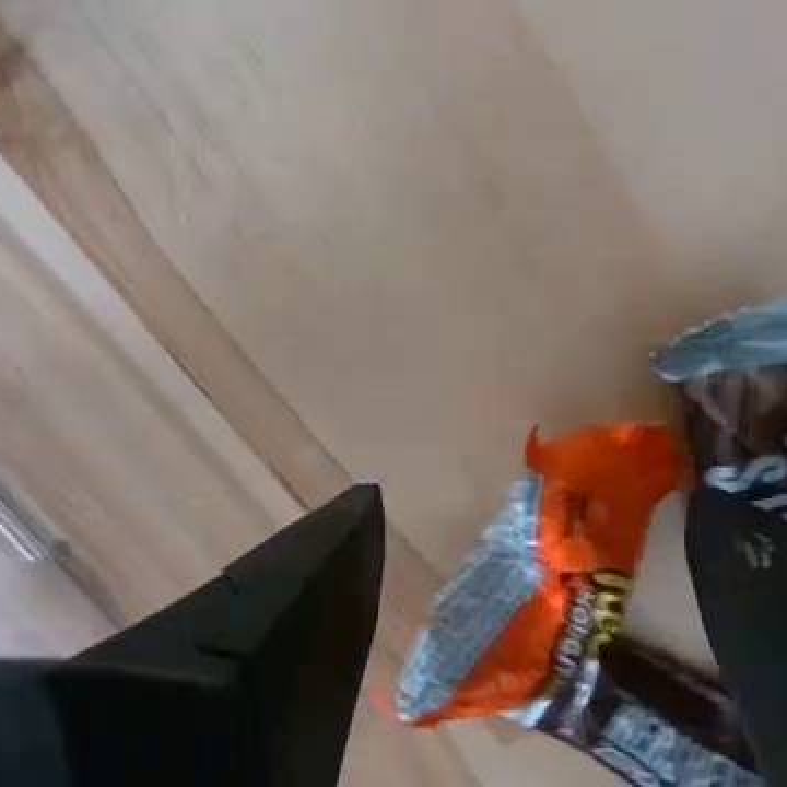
Rotate the picture 270 degrees clockwise. Does the dark brown-and-silver bar at (759, 440) end up below or above the orange-wrapped sweet at (541, 578)? Return JSON.

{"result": "above"}

If motion from the dark brown-and-silver bar at (759, 440)'s position to the orange-wrapped sweet at (541, 578)'s position continued one more equal step, would it end up to the left or right of the orange-wrapped sweet at (541, 578)? Return JSON.

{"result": "left"}

Going from the top of the image toward the bottom, which do you get to later: the orange-wrapped sweet at (541, 578) or the dark brown-and-silver bar at (759, 440)? Return JSON.

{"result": "the orange-wrapped sweet"}

